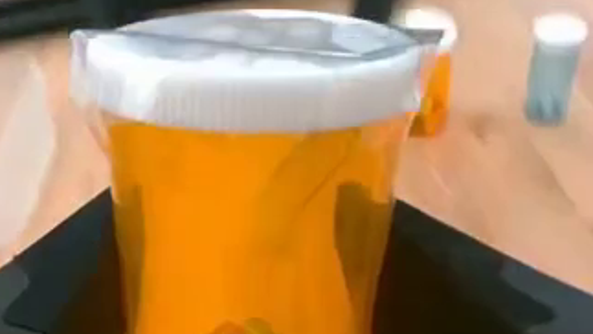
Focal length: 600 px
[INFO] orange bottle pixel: (245, 232)
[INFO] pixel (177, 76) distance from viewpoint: 0.06 m.
